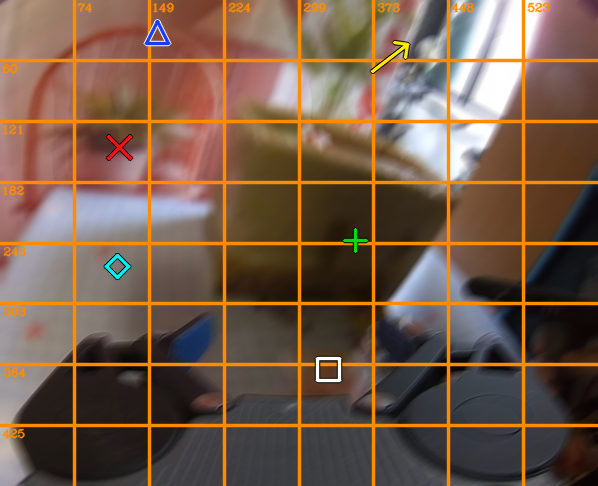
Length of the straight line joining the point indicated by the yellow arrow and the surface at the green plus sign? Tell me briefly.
About 727 mm.

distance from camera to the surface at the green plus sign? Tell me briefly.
330 mm.

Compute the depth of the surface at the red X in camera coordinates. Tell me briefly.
About 440 mm from the camera.

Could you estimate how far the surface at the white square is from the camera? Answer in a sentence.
The depth is 297 mm.

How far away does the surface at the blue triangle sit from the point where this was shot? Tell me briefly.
Approximately 340 mm.

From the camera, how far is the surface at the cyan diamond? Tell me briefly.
Maybe 320 mm.

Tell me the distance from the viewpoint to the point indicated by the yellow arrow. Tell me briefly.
Around 653 mm.

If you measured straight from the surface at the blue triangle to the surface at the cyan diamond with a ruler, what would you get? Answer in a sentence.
My estimate is 395 mm.

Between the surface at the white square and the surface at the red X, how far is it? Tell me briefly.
516 mm or so.

